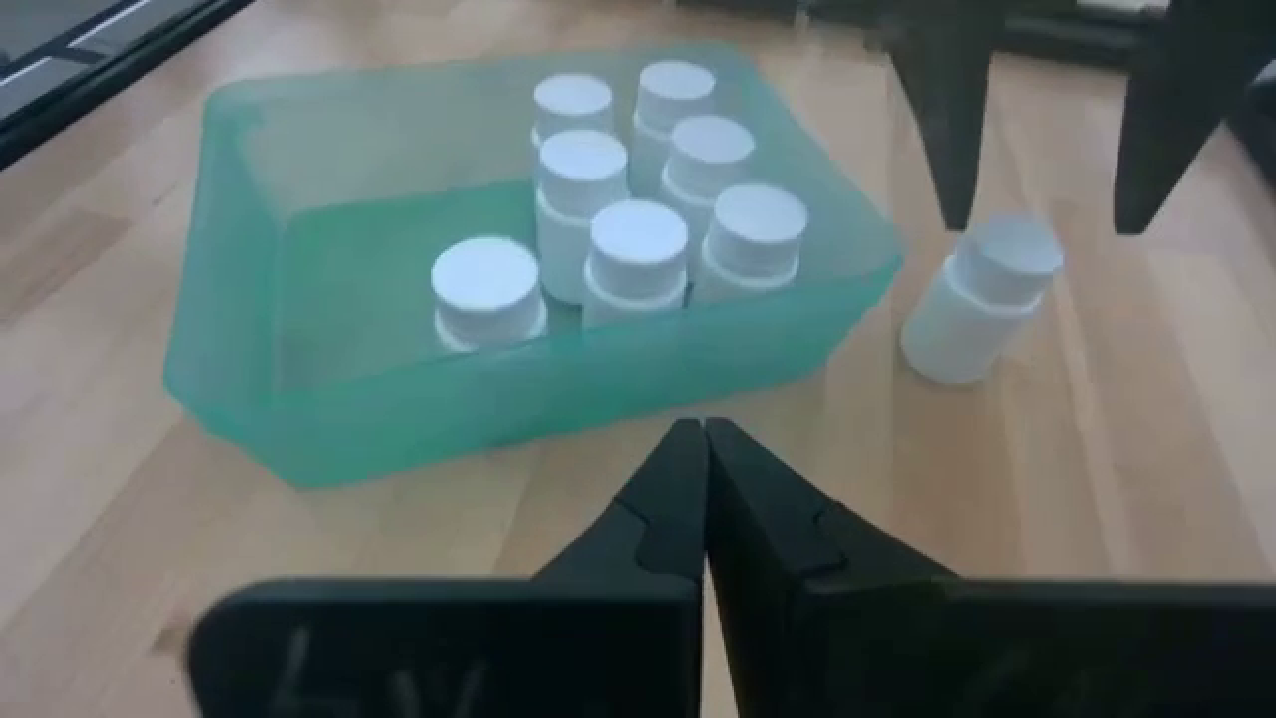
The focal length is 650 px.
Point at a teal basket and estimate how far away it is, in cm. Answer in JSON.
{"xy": [365, 166], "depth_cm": 33.2}
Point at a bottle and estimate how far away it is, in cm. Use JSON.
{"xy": [981, 300], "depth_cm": 25.8}
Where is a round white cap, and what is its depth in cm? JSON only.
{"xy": [674, 82], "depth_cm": 30.5}
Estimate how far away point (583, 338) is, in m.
0.22
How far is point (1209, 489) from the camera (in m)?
0.27
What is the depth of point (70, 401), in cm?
25.7
